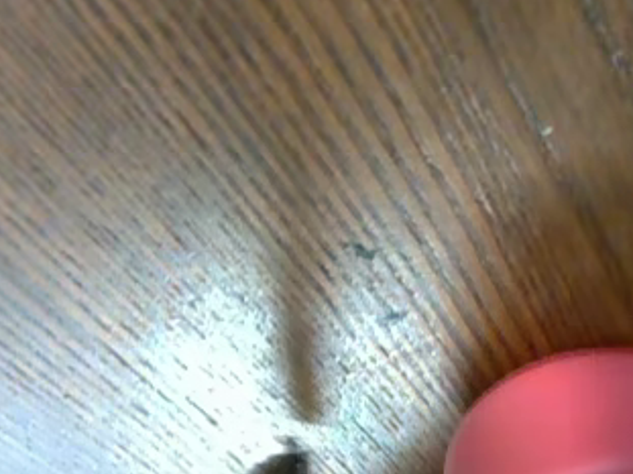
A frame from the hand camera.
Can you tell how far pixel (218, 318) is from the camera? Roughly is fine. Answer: Somewhere near 9 cm.
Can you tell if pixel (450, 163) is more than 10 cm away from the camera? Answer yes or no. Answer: No.
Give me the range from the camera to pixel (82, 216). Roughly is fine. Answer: Looks like 8 cm.
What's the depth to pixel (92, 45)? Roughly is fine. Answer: The camera is 7 cm from pixel (92, 45).
